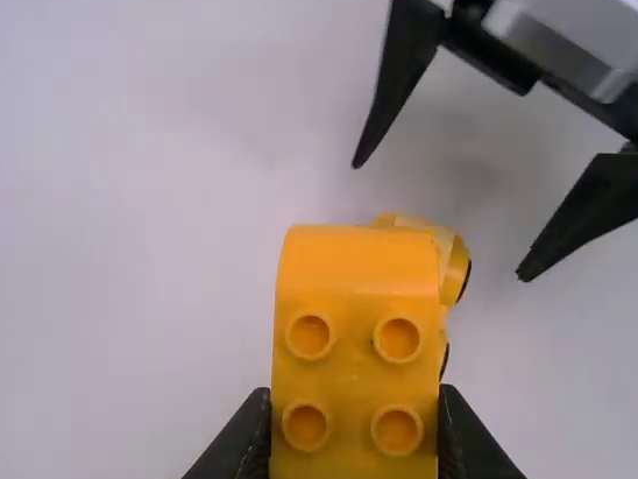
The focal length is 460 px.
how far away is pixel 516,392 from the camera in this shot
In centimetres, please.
Roughly 23.9 cm.
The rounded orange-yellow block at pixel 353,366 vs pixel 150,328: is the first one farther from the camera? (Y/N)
N.
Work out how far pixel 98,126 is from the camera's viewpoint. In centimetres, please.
Approximately 30.0 cm.
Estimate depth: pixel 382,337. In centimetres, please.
It's roughly 8.6 cm from the lens.
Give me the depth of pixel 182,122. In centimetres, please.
29.9 cm, roughly.
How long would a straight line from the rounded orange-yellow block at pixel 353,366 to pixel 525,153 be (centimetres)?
25.0 cm
